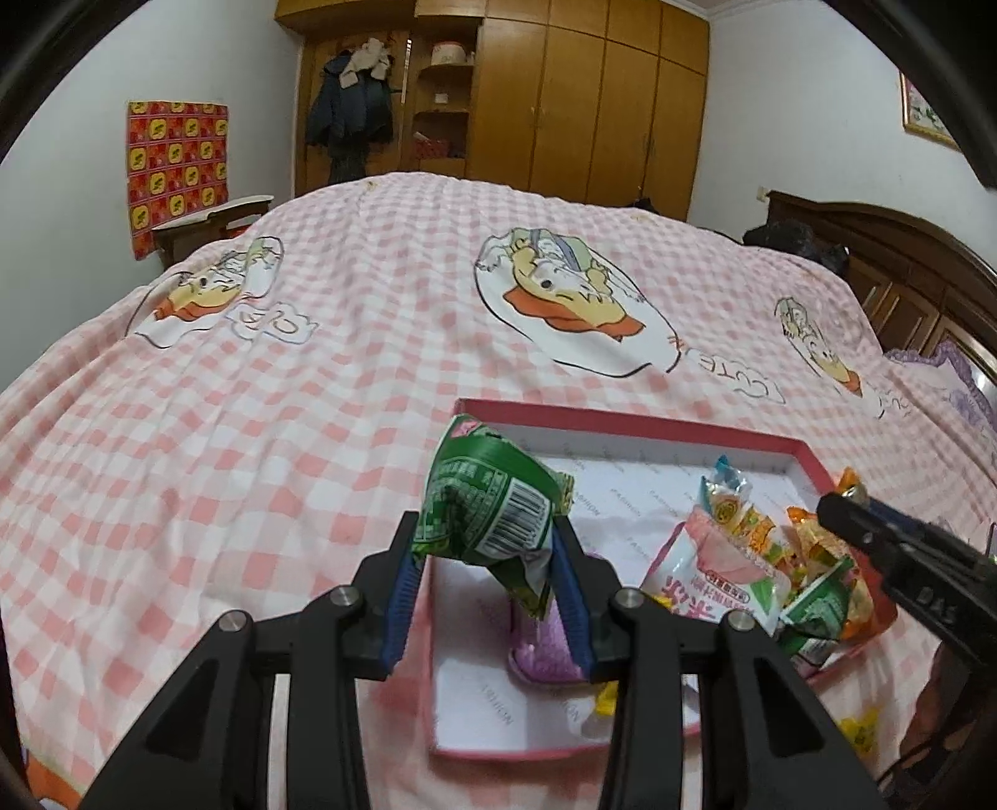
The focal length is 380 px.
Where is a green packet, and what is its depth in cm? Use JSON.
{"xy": [493, 501], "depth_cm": 10.4}
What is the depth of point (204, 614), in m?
0.124
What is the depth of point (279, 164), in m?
2.134
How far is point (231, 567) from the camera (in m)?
0.139
